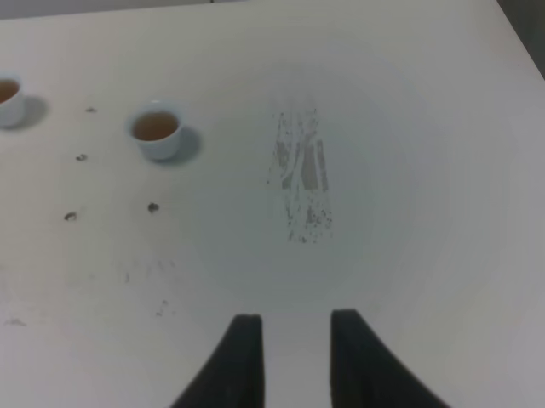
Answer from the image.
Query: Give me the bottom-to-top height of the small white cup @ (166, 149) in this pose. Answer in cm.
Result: roughly 3.5 cm
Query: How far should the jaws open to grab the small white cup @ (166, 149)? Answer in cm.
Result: roughly 5.0 cm
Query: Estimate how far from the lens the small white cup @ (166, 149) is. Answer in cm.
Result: roughly 48.7 cm
